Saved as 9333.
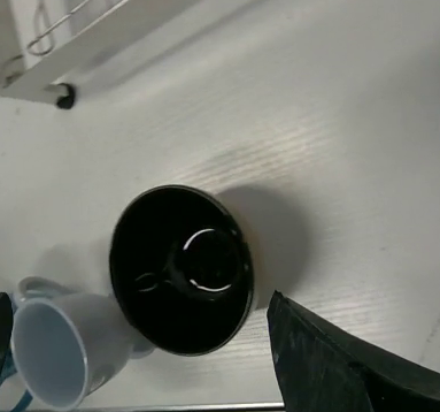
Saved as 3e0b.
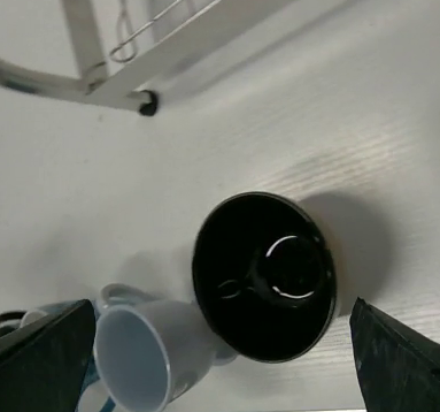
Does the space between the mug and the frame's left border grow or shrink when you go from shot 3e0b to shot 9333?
Shrink
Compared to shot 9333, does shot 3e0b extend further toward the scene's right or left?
Left
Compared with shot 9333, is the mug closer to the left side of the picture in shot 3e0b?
No
